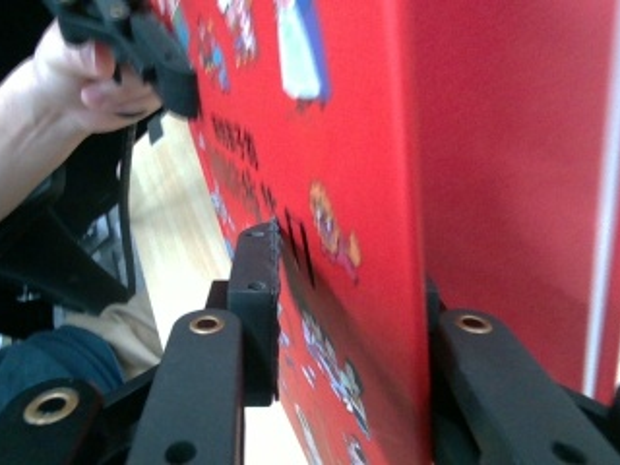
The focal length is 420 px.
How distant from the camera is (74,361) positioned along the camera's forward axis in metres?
0.36

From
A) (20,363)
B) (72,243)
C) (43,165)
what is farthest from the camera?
(72,243)

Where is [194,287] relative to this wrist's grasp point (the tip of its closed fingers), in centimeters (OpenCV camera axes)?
(-10.5, 4.4, 26.2)

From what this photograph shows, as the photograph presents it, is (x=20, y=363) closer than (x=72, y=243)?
Yes

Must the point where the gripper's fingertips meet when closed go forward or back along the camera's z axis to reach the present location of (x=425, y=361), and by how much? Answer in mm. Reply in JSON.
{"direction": "back", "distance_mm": 46}

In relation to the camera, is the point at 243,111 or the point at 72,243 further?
the point at 72,243

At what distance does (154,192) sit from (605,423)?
47.2 cm

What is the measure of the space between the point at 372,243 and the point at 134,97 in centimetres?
22.2

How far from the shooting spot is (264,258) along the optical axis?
0.09 metres

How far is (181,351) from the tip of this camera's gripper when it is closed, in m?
0.06

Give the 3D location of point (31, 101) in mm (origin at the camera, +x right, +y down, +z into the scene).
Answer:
(-187, -88, 268)

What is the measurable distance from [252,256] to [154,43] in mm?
126

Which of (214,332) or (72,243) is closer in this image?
(214,332)

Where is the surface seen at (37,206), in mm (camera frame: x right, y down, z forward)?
(-288, -28, 424)

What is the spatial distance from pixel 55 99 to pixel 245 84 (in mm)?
207

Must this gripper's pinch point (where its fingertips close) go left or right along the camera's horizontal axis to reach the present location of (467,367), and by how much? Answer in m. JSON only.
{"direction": "right", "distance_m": 0.022}

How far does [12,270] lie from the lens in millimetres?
497

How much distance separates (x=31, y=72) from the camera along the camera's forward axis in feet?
0.85

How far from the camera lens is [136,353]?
0.39 meters

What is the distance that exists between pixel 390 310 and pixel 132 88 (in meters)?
0.22

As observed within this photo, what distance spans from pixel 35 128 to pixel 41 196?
0.545ft

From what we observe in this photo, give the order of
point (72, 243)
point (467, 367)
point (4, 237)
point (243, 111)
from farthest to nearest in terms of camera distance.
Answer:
point (72, 243)
point (4, 237)
point (243, 111)
point (467, 367)

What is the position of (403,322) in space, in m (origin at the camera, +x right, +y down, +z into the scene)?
(0.014, 0.014, 0.064)

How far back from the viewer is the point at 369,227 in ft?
0.22

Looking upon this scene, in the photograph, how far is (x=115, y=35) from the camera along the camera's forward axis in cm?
17.6

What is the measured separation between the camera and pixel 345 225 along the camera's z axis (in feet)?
0.24

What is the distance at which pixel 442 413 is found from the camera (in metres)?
0.07
